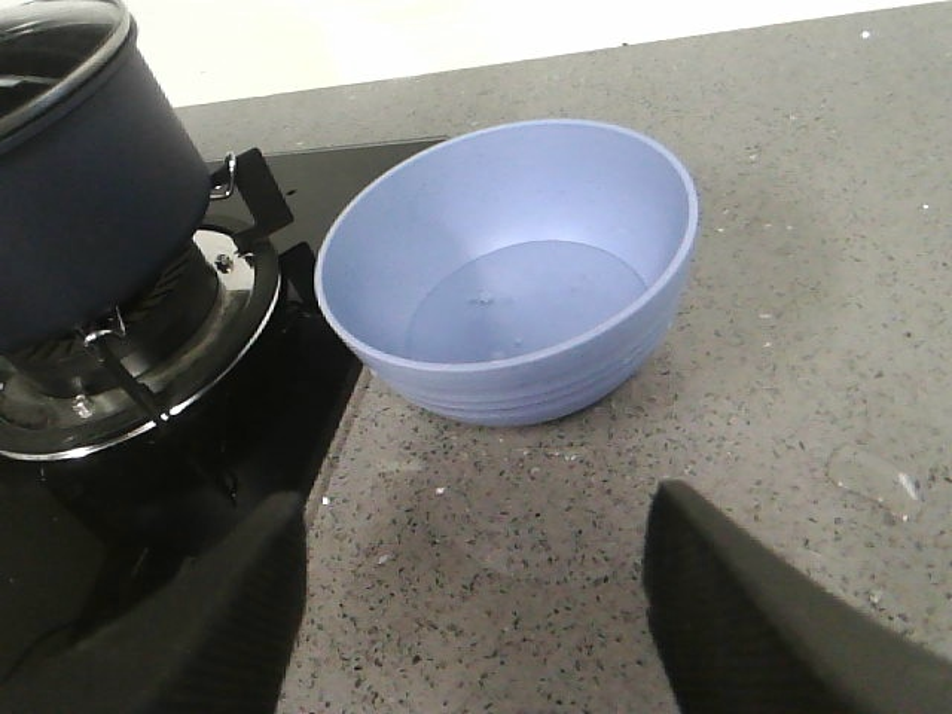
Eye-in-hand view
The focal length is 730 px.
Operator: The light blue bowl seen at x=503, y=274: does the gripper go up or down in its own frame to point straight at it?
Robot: Down.
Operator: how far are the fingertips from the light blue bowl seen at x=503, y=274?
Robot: 244 mm.
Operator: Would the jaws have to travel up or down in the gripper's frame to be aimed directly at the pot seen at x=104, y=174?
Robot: Up.
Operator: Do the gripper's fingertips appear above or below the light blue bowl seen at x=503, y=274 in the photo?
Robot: Below.
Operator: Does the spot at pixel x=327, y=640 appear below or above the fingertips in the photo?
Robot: Below.
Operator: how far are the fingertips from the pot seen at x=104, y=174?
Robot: 258 mm.
